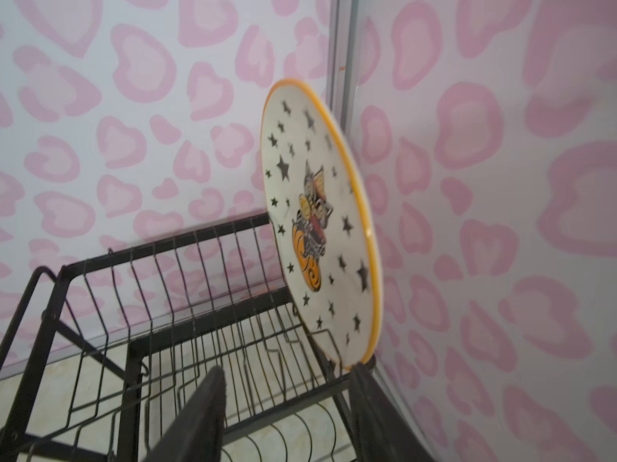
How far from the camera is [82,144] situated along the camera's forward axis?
0.973ft

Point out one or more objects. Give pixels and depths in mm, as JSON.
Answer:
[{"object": "starry orange-rimmed plate", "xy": [321, 223], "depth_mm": 217}]

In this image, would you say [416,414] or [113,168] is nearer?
[113,168]

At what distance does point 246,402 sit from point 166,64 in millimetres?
448

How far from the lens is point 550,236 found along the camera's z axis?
21.3 centimetres

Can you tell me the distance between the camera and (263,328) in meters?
0.47

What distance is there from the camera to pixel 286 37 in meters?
0.32

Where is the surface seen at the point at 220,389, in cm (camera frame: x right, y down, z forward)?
(-2.9, 4.9, 8.2)

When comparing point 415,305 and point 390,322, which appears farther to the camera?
point 390,322

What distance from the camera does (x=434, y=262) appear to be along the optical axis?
1.070 ft

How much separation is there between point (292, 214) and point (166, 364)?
0.36m

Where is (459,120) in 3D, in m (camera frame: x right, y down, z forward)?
(0.137, -0.095, 0.253)

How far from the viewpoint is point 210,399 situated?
0.240ft

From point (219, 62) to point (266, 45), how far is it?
0.203ft

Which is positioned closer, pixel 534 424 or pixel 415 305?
pixel 534 424

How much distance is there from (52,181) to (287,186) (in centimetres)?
30.8

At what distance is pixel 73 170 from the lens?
30.6cm

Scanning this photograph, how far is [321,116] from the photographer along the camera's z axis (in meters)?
0.14
